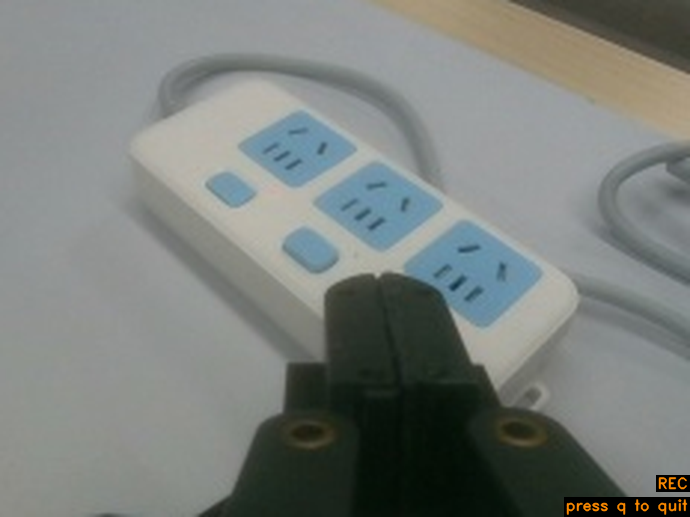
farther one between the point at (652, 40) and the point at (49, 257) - the point at (652, 40)
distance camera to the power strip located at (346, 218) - 22.6 centimeters
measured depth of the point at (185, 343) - 22.4 centimeters
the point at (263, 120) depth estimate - 26.1 centimeters
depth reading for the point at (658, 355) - 23.1 centimeters
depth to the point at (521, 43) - 39.1 centimeters
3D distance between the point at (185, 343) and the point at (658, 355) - 16.7 centimeters
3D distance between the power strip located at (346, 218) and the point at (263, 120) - 6.3 centimeters
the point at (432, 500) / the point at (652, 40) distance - 186.8 centimeters
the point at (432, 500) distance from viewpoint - 8.1 centimeters
